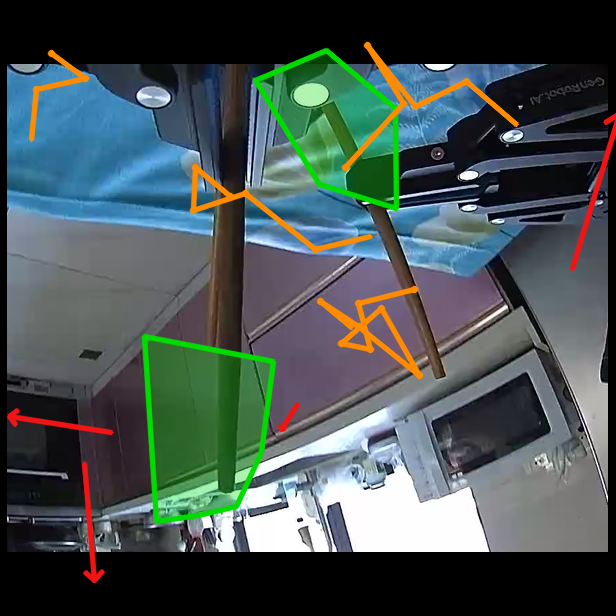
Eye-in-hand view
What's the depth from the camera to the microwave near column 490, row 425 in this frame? It's about 927 millimeters away.
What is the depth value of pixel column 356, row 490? Looks like 1567 millimeters.
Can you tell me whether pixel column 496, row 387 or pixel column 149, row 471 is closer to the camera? Pixel column 496, row 387.
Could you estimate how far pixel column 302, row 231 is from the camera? 414 millimeters from the camera.
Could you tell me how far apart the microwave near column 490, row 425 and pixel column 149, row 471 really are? They're about 1354 millimeters apart.
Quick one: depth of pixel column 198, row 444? 1385 millimeters, roughly.
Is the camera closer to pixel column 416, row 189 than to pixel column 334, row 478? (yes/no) yes
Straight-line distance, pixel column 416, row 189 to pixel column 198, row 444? Around 1409 millimeters.
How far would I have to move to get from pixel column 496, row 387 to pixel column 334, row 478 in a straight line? I'd say 869 millimeters.
